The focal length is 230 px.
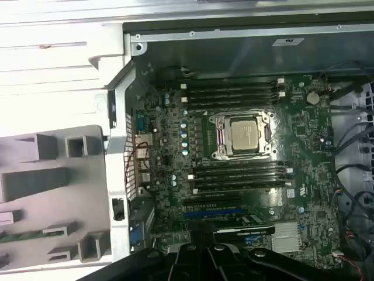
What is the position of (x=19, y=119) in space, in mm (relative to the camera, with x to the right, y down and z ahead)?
(-270, -40, 371)

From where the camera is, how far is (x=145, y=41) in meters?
0.212

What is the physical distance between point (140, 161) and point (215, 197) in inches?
4.93

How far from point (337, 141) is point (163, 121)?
0.912 feet

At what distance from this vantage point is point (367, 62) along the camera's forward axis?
324mm

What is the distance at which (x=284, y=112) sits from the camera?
0.361 metres

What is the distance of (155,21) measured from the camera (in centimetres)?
21.2

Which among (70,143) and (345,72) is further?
(345,72)

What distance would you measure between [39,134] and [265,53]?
0.325 metres

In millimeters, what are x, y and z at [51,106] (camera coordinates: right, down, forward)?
(-218, -61, 373)

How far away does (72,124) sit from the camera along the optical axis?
37.2 centimetres

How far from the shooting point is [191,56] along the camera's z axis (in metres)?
0.268

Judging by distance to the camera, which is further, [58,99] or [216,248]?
[58,99]

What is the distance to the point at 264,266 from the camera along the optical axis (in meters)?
0.105

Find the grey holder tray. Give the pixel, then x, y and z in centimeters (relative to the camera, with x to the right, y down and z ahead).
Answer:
[58,176], at (-18.9, 4.8, 34.0)

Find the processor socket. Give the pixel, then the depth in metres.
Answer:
(243, 134), 0.352 metres

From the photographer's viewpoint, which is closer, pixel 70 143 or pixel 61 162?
pixel 70 143

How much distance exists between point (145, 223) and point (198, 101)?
0.193m

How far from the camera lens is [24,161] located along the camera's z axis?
32.8cm
